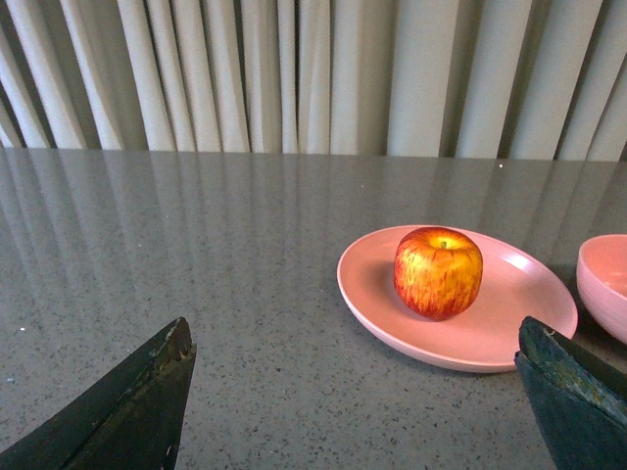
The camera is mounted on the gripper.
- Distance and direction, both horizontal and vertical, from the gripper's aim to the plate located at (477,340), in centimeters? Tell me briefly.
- You'd go 12.1 cm right and 15.3 cm down.
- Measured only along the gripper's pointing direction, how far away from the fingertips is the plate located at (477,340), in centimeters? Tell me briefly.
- It's 15.0 cm.
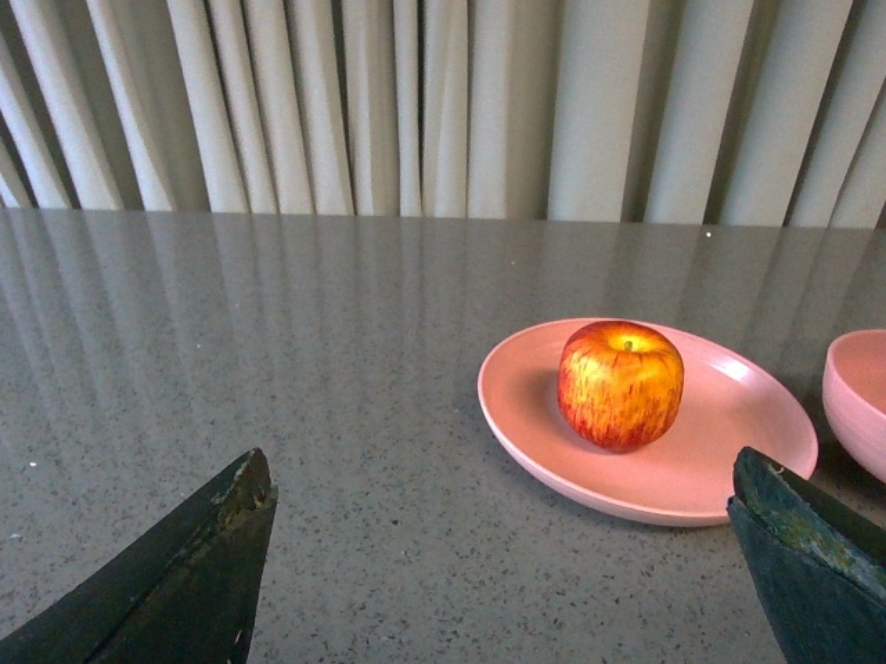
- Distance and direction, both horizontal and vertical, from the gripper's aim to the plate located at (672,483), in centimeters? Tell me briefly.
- You'd go 11.9 cm right and 15.3 cm down.
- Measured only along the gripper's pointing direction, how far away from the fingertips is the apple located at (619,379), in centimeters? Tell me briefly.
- It's 16.3 cm.
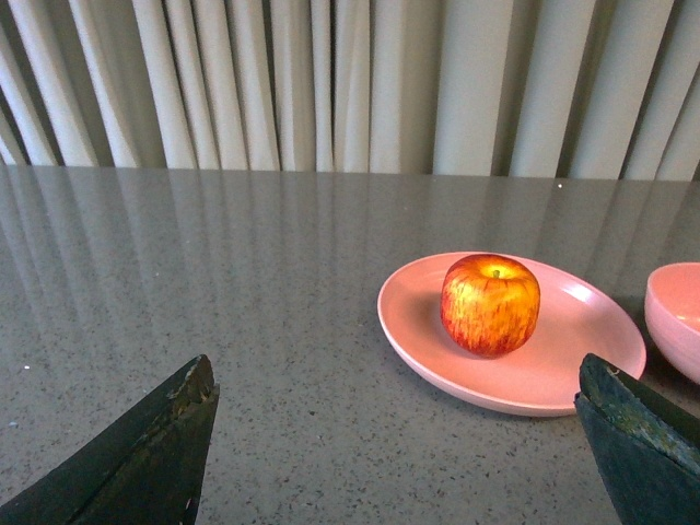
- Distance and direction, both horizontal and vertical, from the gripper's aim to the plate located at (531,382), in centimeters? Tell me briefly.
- You'd go 11.9 cm right and 15.3 cm down.
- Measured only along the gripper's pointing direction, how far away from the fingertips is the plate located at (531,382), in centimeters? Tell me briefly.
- It's 14.7 cm.
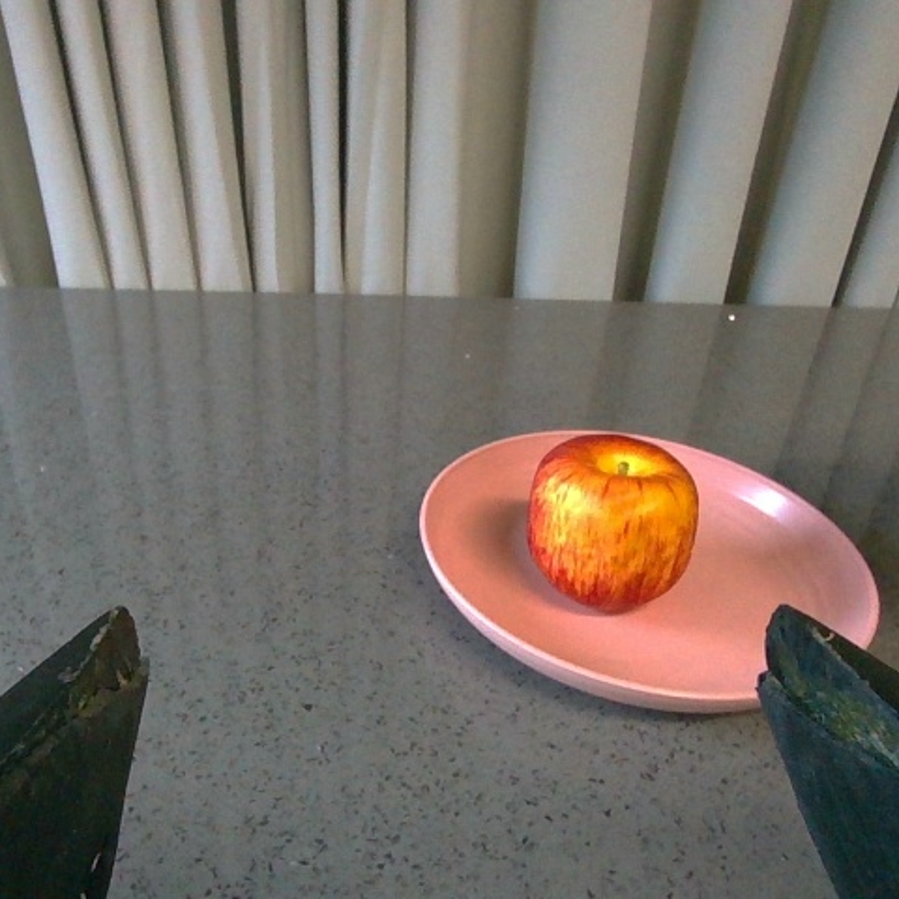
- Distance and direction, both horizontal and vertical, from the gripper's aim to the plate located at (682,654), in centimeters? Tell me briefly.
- You'd go 11.9 cm right and 15.3 cm down.
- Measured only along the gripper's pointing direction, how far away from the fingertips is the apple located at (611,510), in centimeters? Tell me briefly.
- It's 16.4 cm.
